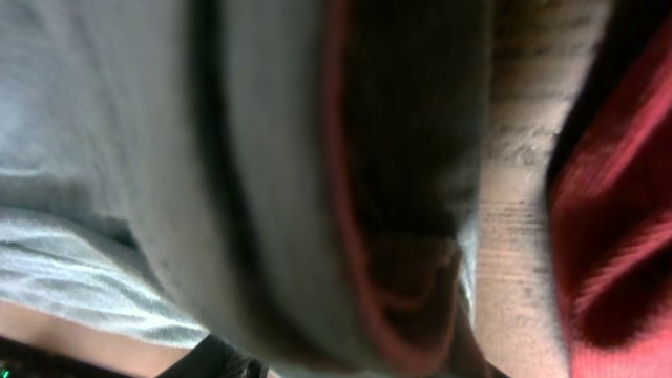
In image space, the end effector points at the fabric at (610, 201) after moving up.
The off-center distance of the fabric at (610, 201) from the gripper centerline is 4 cm right.
